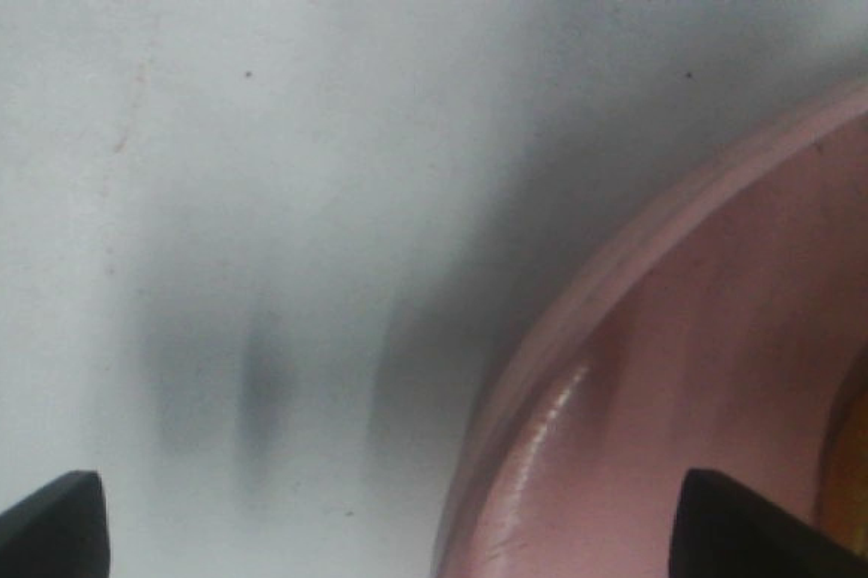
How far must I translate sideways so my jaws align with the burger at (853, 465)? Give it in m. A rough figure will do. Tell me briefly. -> For the burger at (853, 465): 0.09 meters right.
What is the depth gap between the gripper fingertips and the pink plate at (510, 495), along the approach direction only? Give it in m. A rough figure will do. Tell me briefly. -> Something like 0.03 meters.
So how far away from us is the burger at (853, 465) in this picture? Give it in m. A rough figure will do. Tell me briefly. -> Somewhere near 0.15 meters.
